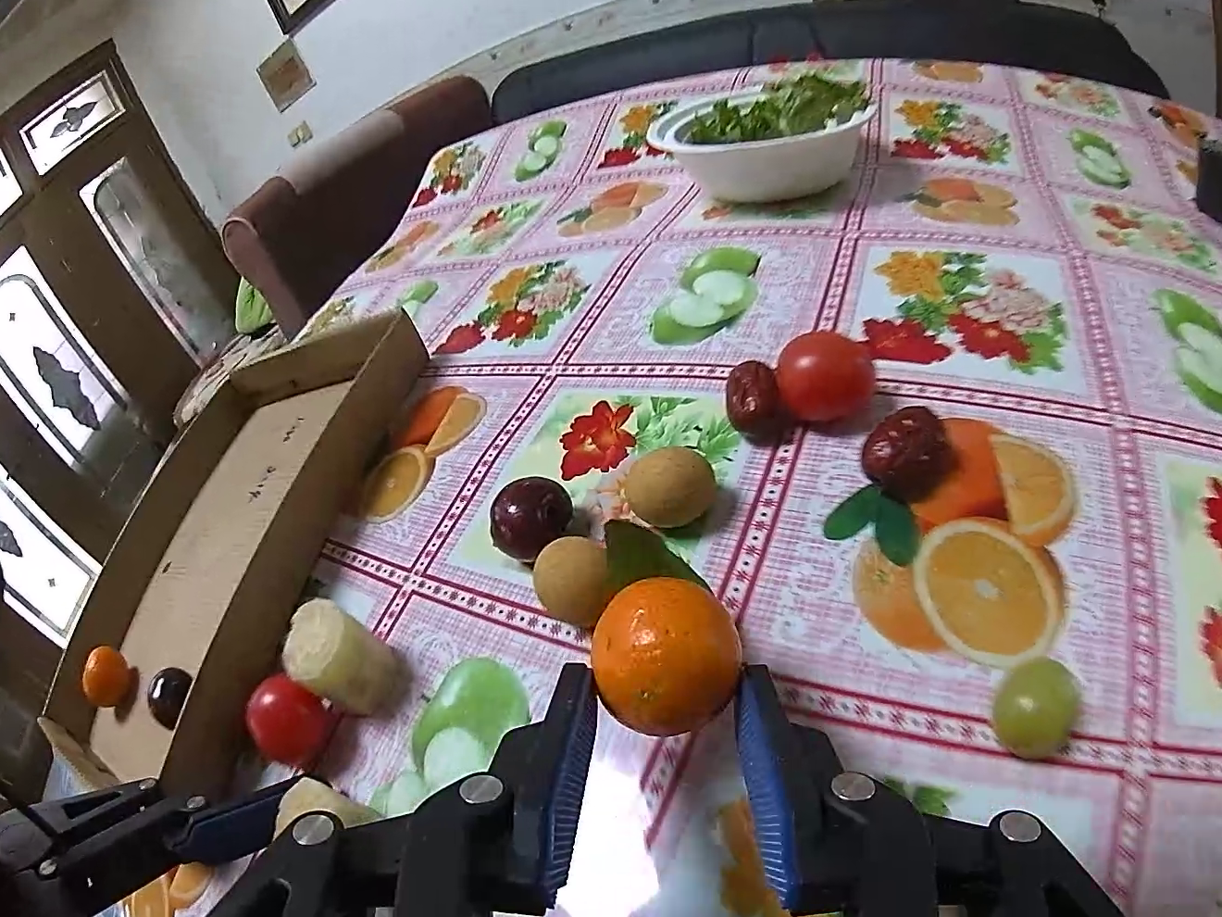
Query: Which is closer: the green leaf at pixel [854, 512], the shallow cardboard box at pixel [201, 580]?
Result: green leaf
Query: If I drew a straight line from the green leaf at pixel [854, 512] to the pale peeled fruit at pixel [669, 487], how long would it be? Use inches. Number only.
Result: 2.3
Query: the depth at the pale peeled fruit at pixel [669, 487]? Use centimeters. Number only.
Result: 17.1
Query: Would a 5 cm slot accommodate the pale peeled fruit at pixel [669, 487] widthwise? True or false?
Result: true
